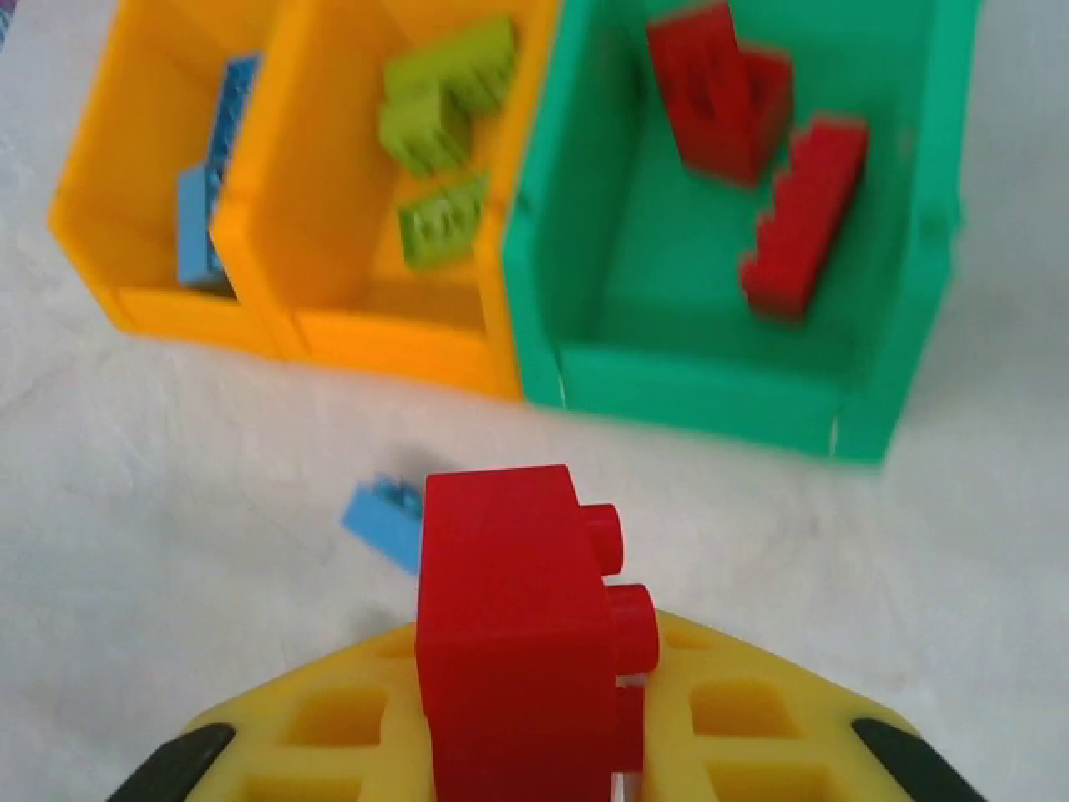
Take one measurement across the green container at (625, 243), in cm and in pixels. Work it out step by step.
Real span ≈ 12.1 cm
Edge pixels: (526, 163), (952, 237)
Span in pixels = √((952 − 526)² + (237 − 163)²) = 432 px
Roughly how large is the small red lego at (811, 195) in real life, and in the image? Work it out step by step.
Real span ≈ 6.8 cm
Edge pixels: (764, 313), (842, 121)
Span in pixels = √((842 − 764)² + (313 − 121)²) = 207 px
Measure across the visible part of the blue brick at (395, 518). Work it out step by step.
Real span ≈ 3.0 cm
Edge pixels: (375, 547), (417, 488)
Span in pixels = √((417 − 375)² + (547 − 488)²) = 72 px
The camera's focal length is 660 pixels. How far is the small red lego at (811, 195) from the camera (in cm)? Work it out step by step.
Distance = focal length × real span / span in pixels = 660 × 6.8 / 207 = 21.7 cm
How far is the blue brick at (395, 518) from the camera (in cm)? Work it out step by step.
Distance = focal length × real span / span in pixels = 660 × 3.0 / 72 = 27.5 cm
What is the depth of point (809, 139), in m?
0.224
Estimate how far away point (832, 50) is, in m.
0.256
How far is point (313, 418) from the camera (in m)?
0.323
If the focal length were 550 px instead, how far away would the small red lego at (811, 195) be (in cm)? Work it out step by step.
Distance = focal length × real span / span in pixels = 550 × 6.8 / 207 = 18.1 cm
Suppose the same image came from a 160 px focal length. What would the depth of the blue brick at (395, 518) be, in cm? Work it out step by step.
Distance = focal length × real span / span in pixels = 160 × 3.0 / 72 = 6.7 cm
